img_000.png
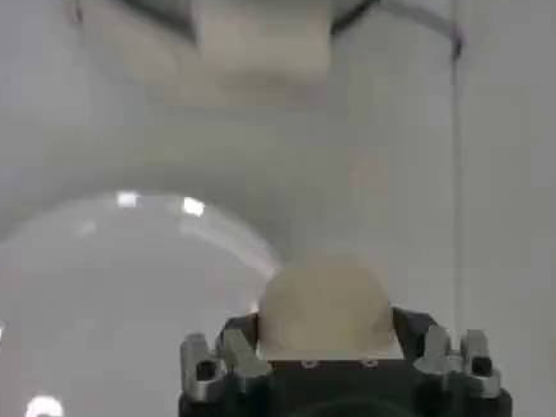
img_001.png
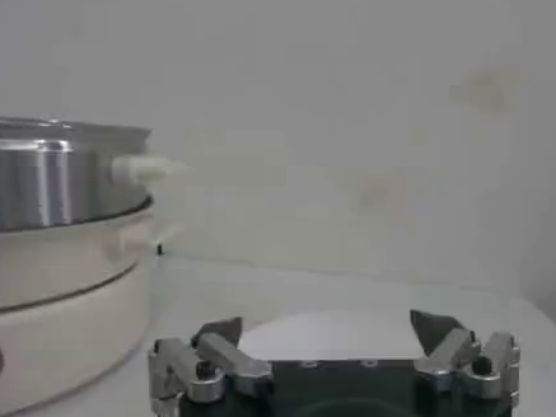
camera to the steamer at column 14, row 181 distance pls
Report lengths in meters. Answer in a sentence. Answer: The camera is 0.296 m from the steamer at column 14, row 181.
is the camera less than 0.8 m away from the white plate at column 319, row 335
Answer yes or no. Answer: Yes.
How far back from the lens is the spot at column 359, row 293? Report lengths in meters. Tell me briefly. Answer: Approximately 0.615 m.
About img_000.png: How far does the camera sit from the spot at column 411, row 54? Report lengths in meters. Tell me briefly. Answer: 0.512 m.
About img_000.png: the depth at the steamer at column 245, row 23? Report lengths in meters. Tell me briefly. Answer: Estimated at 0.237 m.
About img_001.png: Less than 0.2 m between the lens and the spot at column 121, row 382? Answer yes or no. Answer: No.
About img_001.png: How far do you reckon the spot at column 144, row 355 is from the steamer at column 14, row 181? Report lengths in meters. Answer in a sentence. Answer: That's roughly 0.218 m.
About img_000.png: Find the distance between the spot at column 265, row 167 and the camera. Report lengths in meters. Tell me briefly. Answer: Around 0.440 m.
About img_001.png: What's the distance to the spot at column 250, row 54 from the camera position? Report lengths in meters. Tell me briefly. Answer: Around 0.671 m.
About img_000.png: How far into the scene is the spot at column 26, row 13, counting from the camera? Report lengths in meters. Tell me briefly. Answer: About 0.395 m.
